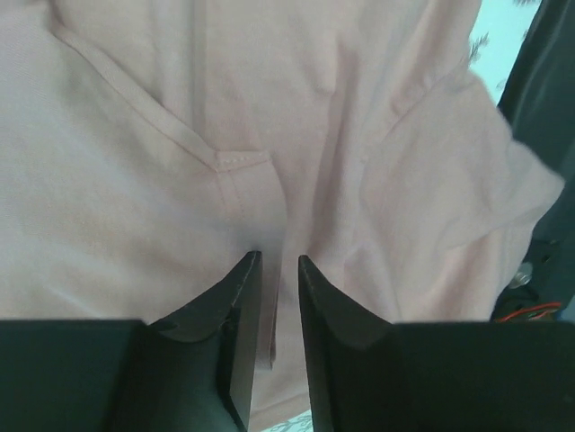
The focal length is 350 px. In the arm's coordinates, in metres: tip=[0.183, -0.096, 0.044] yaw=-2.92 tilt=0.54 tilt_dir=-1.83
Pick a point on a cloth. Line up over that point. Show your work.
Cloth: pixel (182, 135)
Spot straight below the gripper: (263, 236)
Offset right in the image ≈ -0.033 m
Offset up in the image ≈ 0.049 m
Image right, in the arm's axes = (cos(yaw), sin(yaw)) = (cos(-2.92), sin(-2.92)) = (-0.976, -0.220)
Image up, in the arm's axes = (-sin(yaw), cos(yaw)) = (0.220, -0.976)
Move = offset right × image right + offset up × image up = -0.033 × (-0.976, -0.220) + 0.049 × (0.220, -0.976) = (0.043, -0.041) m
Target = tip + move = (0.183, -0.096) + (0.043, -0.041) = (0.226, -0.137) m
Distance to move = √(0.043² + (-0.041)²) = 0.059 m
Lined up to begin with (within 0.02 m)? 0.059 ≥ 0.02, so no
